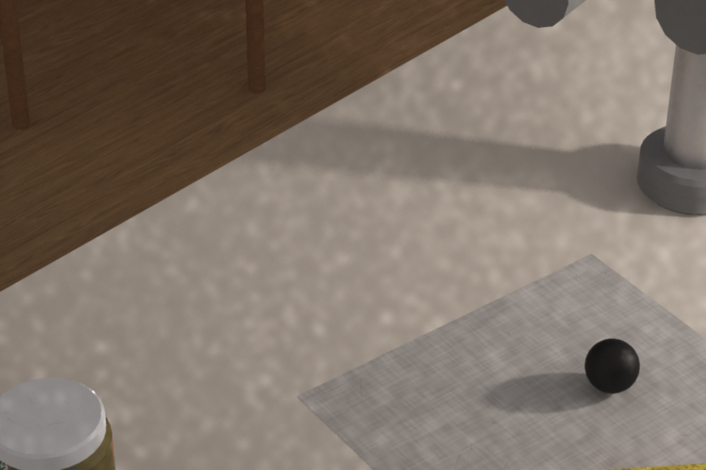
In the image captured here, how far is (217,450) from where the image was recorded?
1385 mm

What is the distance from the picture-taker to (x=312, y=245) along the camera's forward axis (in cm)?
157.2

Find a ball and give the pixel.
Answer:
(612, 366)

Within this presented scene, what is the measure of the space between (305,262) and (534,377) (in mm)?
217

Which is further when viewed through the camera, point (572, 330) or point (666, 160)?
point (666, 160)

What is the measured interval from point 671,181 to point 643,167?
3.3 cm

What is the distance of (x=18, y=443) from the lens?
1.191m

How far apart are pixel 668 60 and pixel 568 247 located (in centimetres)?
30.0

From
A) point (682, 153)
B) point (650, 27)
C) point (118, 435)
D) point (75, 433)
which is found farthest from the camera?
point (650, 27)

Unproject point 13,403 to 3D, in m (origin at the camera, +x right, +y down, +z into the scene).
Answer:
(-0.210, 0.104, 1.220)

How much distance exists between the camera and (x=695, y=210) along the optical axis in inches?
62.98

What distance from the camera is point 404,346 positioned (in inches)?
58.08

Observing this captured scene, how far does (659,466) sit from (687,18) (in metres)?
0.375

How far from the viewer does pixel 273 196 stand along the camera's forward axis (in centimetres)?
162.4

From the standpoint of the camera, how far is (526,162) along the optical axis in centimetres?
166.4

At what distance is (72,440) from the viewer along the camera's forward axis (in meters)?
1.194

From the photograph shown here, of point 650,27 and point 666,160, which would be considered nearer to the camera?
point 666,160

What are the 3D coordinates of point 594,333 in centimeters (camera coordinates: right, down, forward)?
(18.2, 7.4, 148.8)
